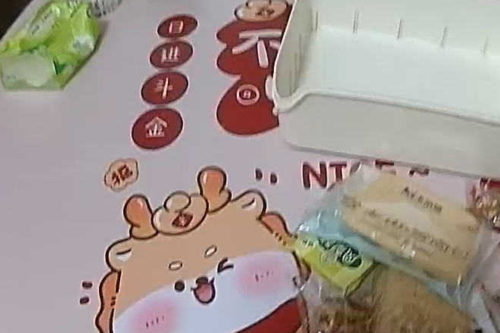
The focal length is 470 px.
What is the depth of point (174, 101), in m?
0.486
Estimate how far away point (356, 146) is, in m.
0.424
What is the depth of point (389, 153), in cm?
42.3
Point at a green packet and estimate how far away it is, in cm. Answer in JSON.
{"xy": [56, 44], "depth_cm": 50.5}
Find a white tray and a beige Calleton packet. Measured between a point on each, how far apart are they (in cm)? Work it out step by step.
White tray: at (388, 67), depth ≈ 52.0 cm
Beige Calleton packet: at (392, 211), depth ≈ 35.4 cm
Difference in the image plane ≈ 18.0 cm
Depth difference = 52.0 - 35.4 = 16.6 cm
Total distance = √(difference in the image plane² + depth difference²) = √(18.0² + 16.6²) = 24.5 cm
